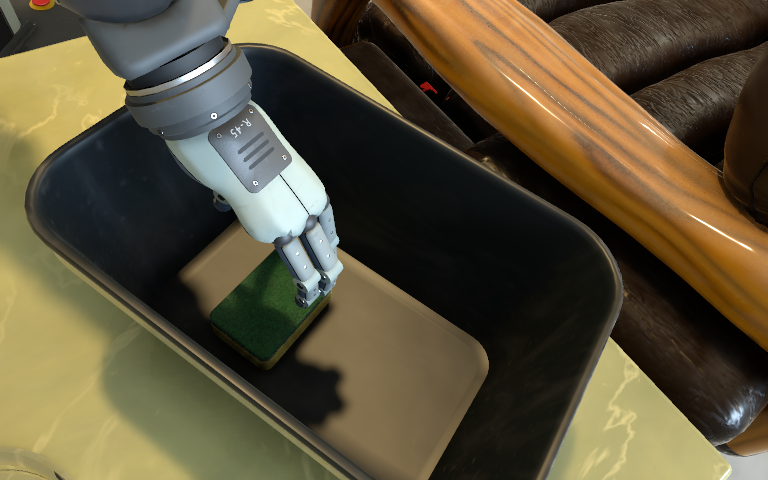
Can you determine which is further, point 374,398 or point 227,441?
point 374,398

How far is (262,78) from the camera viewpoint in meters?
0.436

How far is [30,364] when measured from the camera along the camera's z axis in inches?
16.90

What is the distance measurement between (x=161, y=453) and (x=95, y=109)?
387mm

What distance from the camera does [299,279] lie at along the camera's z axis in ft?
1.058

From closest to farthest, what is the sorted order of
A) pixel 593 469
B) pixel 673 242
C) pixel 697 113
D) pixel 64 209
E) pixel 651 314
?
pixel 64 209 → pixel 593 469 → pixel 673 242 → pixel 651 314 → pixel 697 113

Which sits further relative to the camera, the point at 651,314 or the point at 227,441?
the point at 651,314

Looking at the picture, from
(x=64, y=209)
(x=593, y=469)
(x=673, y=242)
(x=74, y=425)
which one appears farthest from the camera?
(x=673, y=242)

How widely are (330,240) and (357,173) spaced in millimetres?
122

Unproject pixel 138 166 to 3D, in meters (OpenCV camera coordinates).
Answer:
(-0.184, -0.055, 0.392)

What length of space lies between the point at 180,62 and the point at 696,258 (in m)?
0.504

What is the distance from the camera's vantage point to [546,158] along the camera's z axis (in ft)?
1.955

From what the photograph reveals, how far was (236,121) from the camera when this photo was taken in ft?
0.919

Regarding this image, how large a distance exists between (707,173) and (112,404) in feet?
2.000

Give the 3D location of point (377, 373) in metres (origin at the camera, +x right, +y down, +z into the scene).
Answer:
(-0.006, 0.118, 0.465)

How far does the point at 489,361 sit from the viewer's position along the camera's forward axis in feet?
1.585

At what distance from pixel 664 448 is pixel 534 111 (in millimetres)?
358

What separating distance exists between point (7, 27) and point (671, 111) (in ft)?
4.113

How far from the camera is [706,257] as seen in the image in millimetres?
515

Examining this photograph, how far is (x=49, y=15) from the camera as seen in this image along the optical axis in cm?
110.5

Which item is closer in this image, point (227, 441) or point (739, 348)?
point (227, 441)

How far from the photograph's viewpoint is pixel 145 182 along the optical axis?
1.329 ft

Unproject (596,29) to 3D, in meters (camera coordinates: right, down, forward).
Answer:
(0.414, -0.410, 1.020)
